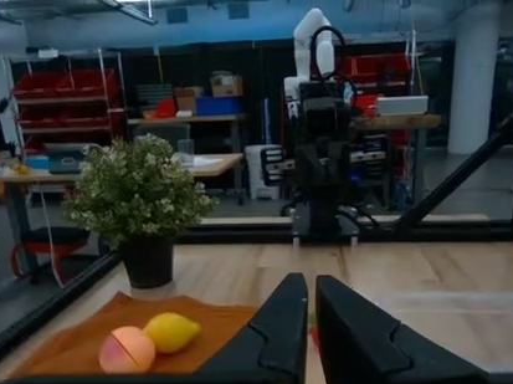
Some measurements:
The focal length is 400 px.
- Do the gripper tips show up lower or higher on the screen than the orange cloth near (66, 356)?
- higher
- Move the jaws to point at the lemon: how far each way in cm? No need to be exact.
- left by 12 cm, down by 19 cm
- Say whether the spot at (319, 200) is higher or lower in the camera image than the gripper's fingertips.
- higher
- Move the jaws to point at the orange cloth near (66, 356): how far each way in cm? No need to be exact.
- left by 23 cm, down by 22 cm
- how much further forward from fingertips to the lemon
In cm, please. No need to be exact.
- 27 cm
